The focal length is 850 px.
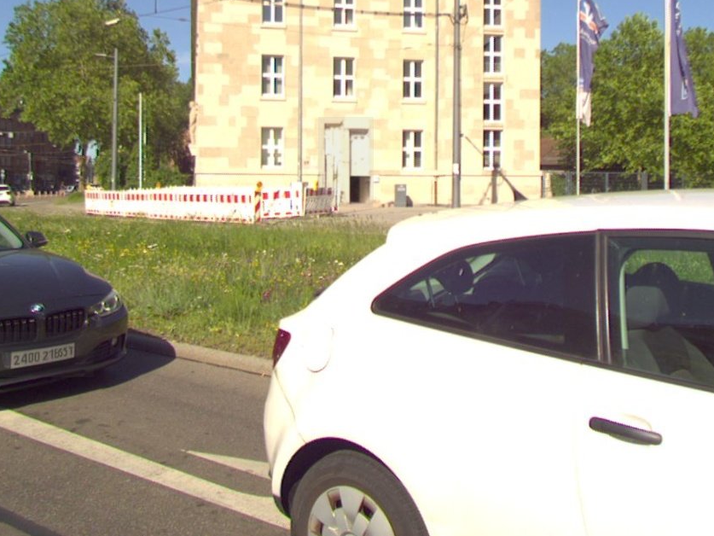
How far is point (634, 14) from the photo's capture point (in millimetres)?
68195

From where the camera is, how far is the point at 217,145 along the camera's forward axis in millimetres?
41086

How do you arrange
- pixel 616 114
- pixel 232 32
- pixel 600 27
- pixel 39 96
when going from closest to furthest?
pixel 600 27 < pixel 232 32 < pixel 39 96 < pixel 616 114

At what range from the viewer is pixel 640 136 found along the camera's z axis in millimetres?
67752

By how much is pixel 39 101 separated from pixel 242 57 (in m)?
24.7

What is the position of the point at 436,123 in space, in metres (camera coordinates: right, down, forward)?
(4.04, -7.16, 42.98)

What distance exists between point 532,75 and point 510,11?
11.0ft

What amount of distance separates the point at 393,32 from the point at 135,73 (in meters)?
34.2

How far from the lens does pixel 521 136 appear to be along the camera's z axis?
139ft

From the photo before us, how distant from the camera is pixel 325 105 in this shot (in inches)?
1651

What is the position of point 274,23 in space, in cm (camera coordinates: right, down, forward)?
(-416, -1182, 4129)

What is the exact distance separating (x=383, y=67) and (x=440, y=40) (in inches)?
125

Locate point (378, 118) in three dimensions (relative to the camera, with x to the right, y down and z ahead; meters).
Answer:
(1.06, -7.35, 42.56)

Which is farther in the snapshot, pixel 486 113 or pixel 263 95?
pixel 486 113

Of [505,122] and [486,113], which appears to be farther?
[486,113]

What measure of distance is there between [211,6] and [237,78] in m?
3.64

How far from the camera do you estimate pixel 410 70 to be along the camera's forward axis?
140ft

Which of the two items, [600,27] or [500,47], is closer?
[600,27]

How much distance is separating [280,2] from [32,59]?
87.0 ft

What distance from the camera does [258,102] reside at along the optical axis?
41260 millimetres

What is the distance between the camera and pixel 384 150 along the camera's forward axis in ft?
140

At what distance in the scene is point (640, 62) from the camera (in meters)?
66.0

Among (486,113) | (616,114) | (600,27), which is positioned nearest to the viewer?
(600,27)
